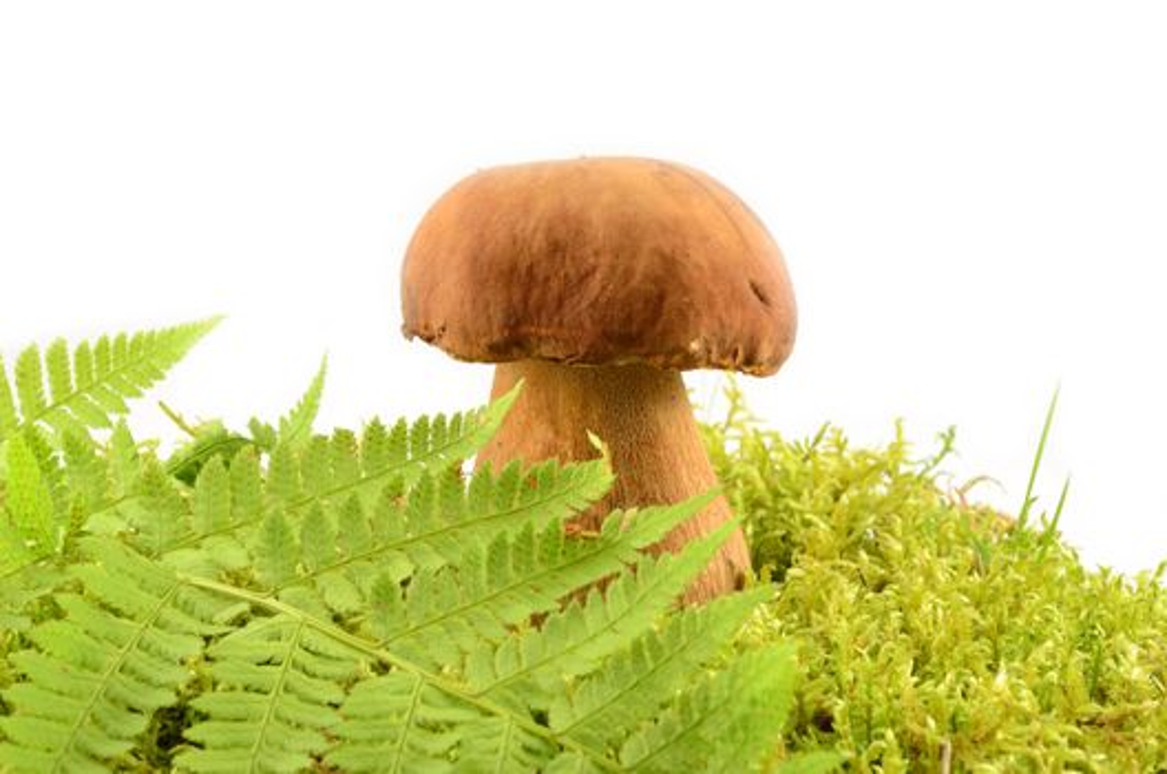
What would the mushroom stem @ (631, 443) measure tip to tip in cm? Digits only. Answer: 8.4
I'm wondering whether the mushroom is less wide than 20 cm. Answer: yes
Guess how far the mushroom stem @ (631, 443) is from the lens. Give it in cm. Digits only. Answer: 51.3
